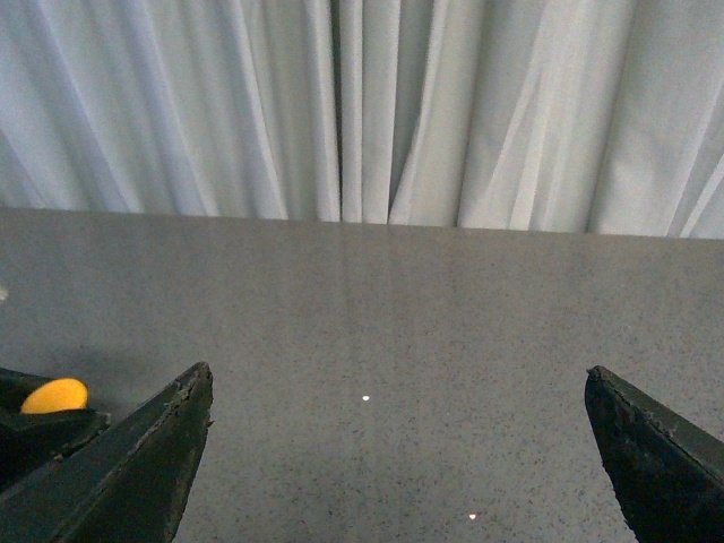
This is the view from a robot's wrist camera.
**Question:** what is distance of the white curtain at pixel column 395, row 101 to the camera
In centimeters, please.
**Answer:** approx. 58.1 cm

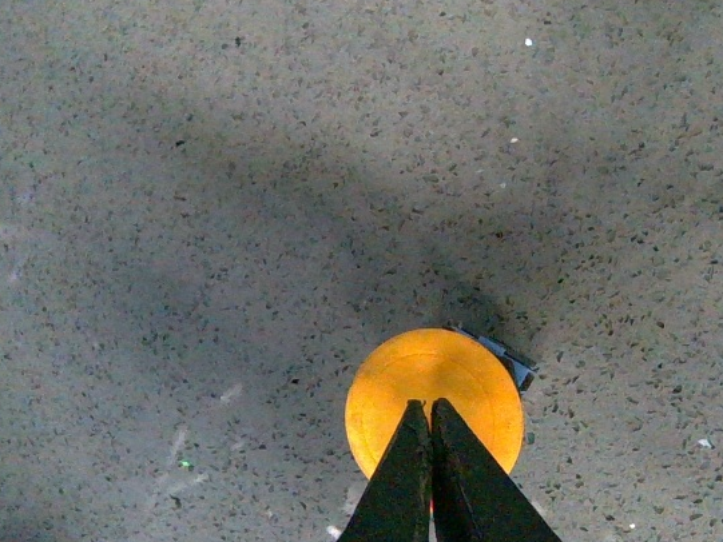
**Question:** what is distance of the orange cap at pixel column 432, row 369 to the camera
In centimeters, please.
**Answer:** approx. 10.7 cm

